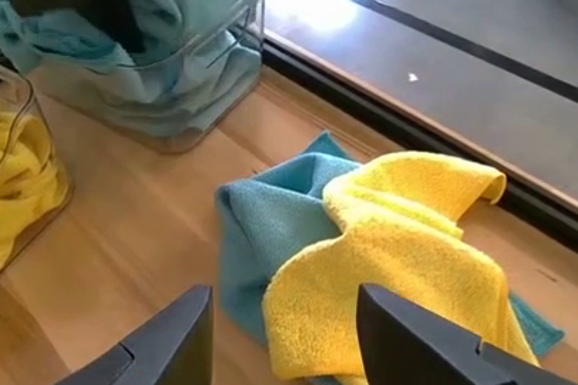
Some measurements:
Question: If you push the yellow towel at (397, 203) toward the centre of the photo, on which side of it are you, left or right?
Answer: right

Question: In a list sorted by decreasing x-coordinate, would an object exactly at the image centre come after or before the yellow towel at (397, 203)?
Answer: after

